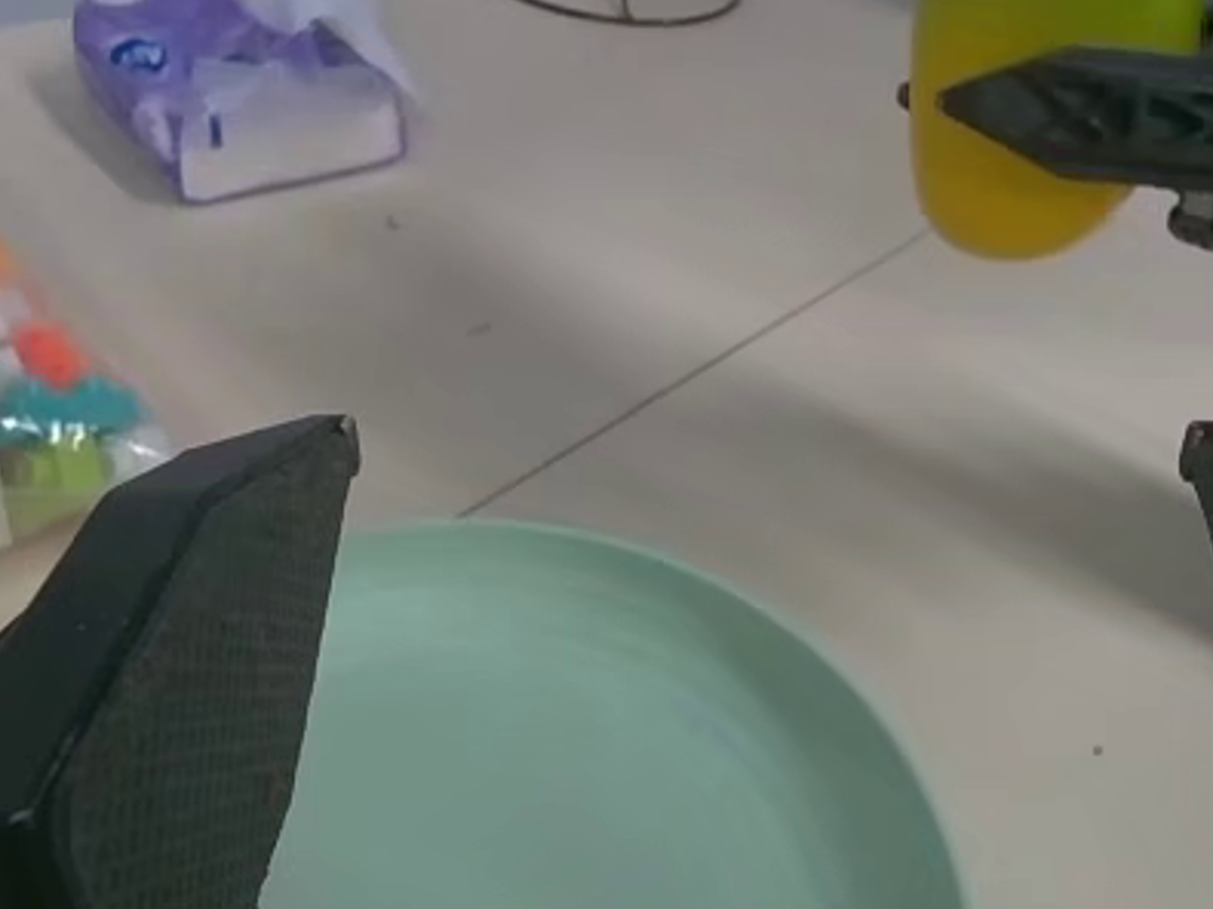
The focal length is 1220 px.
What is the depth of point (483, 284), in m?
0.424
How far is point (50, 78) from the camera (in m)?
0.506
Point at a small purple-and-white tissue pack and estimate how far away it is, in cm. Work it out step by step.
Pixel: (234, 90)
Edges: (120, 122), (375, 16)
Span in pixels = √((375 − 120)² + (122 − 16)²) = 276 px
Actual span ≈ 10.4 cm
Distance from the camera = focal length × actual span / span in pixels = 1220 × 10.4 / 276 = 46.0 cm
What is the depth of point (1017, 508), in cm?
35.5
